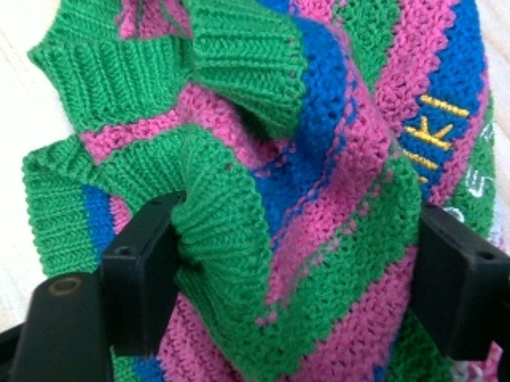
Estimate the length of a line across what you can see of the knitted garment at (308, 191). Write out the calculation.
True size ≈ 12.2 cm
Opposite edges: (27, 191), (494, 191)
Size in pixels = 494 − 27 = 467 px
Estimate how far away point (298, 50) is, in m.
0.070
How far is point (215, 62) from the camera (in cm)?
7.2
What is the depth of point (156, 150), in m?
0.087
